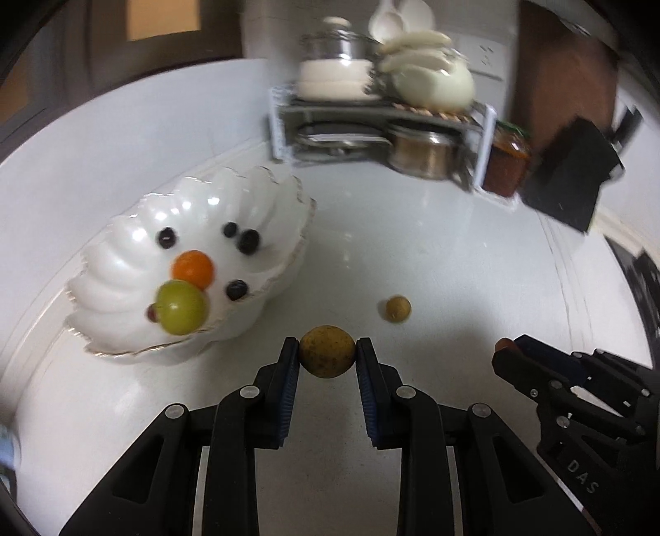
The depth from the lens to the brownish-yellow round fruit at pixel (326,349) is 4.4 in.
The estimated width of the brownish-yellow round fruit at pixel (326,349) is 1.0 in.
